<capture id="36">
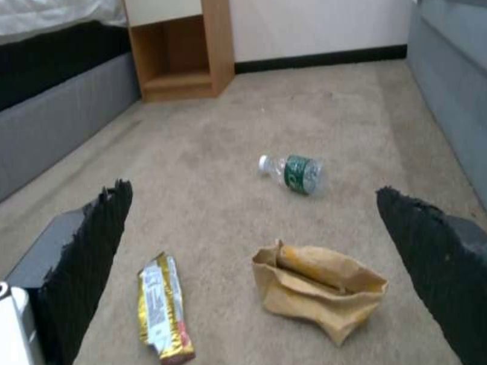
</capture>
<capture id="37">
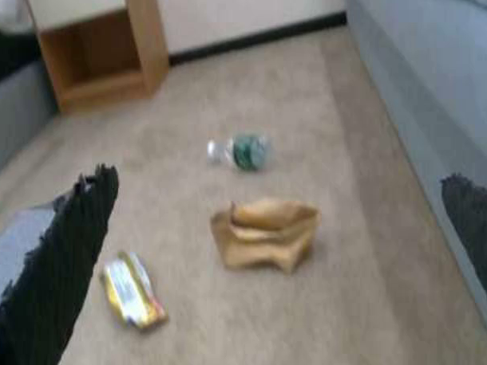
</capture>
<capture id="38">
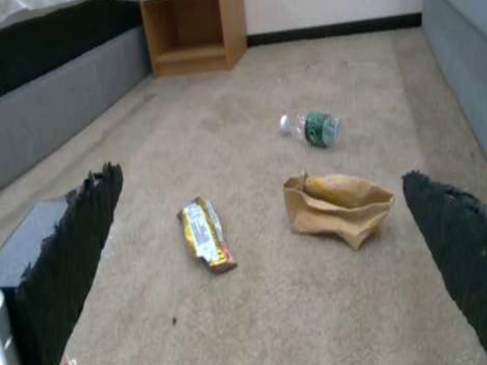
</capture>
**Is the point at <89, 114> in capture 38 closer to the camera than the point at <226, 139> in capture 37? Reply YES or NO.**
NO

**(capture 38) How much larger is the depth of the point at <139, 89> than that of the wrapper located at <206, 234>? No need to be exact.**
about 0.91 metres

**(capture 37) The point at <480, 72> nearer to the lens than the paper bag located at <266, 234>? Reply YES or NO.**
YES

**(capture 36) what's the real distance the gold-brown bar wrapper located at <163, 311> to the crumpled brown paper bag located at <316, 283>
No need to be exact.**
about 0.24 metres

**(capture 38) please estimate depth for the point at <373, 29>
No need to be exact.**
about 1.60 metres

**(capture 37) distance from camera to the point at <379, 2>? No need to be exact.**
about 0.83 metres

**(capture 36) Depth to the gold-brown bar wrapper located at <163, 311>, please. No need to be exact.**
about 0.46 metres

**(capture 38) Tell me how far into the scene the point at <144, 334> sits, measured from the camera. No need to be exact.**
about 0.52 metres

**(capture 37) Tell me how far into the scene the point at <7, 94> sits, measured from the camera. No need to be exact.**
about 1.41 metres

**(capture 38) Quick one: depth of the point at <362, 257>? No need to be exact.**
about 0.57 metres

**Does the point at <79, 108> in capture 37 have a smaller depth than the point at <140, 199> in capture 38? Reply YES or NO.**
NO

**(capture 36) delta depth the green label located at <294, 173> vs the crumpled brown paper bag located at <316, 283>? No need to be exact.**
about 0.23 metres

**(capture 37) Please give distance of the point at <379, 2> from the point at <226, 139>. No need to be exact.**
about 0.48 metres

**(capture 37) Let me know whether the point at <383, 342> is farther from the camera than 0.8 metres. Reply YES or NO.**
NO

